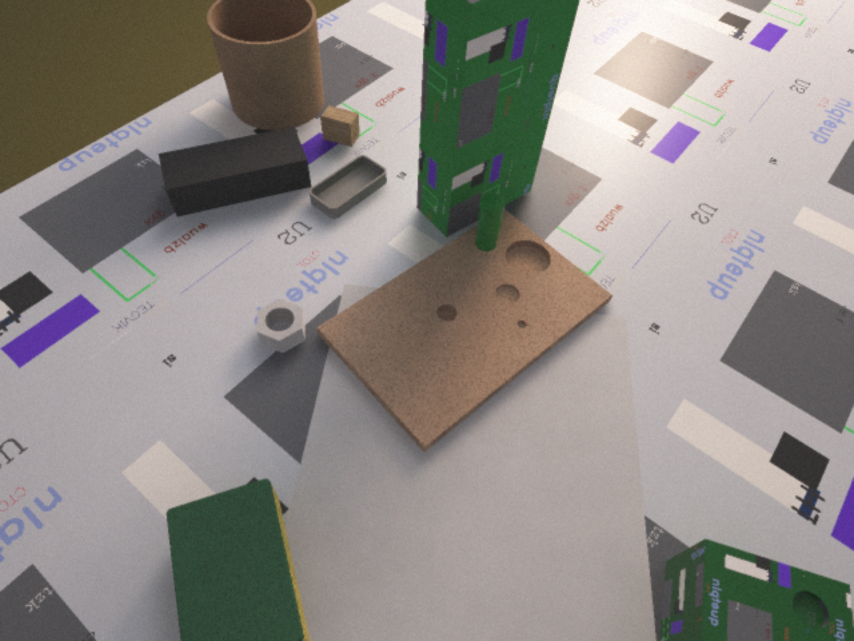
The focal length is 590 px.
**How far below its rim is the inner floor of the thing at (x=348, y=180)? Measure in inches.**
0.4

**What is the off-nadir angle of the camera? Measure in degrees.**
34

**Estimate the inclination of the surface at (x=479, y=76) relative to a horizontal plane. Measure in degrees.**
90

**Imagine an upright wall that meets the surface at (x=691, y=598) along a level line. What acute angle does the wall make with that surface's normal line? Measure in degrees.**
90

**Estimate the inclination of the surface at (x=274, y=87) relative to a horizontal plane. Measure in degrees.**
89

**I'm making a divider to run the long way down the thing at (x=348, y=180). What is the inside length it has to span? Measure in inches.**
2.6

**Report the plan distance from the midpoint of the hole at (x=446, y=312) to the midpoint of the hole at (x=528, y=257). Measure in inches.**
3.5

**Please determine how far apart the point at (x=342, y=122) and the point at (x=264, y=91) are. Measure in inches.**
2.9

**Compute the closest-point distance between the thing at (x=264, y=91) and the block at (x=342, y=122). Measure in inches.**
0.9

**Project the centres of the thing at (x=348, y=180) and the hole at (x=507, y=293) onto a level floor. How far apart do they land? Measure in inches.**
7.0

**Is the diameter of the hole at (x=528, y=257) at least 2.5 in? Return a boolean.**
false

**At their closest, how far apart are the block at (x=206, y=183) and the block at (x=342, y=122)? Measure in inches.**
1.2

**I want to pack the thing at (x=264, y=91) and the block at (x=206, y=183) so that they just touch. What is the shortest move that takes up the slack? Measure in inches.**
1.5

